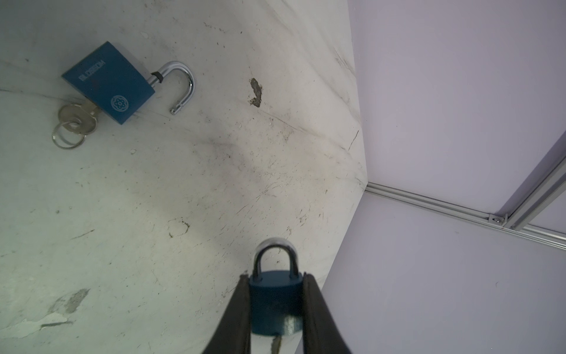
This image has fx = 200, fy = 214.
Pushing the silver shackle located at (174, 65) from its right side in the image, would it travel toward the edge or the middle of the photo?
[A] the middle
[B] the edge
B
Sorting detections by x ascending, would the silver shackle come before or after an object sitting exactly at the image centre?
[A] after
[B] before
B
